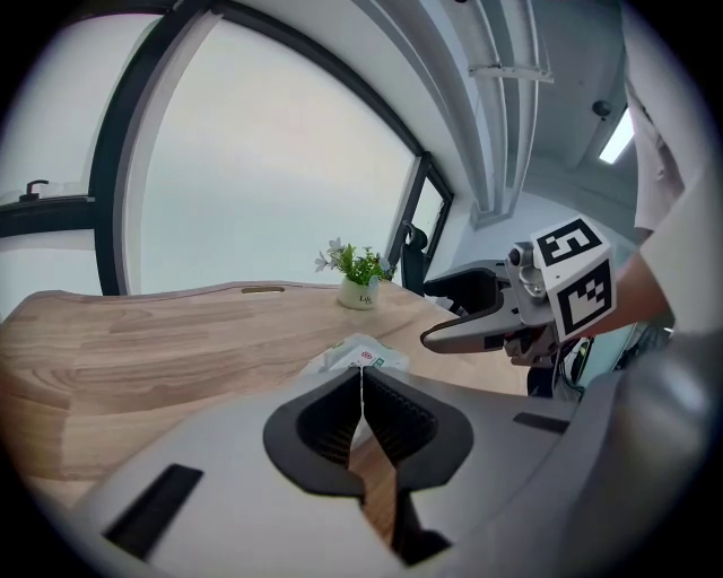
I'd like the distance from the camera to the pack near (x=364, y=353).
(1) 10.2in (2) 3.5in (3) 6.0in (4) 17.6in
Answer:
(1) 10.2in
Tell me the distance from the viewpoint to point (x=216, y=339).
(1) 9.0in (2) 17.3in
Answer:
(1) 9.0in
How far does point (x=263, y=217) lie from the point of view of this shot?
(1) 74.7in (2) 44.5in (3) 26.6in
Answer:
(3) 26.6in
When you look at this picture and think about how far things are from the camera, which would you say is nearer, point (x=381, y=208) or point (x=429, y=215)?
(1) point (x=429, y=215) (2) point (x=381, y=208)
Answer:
(2) point (x=381, y=208)
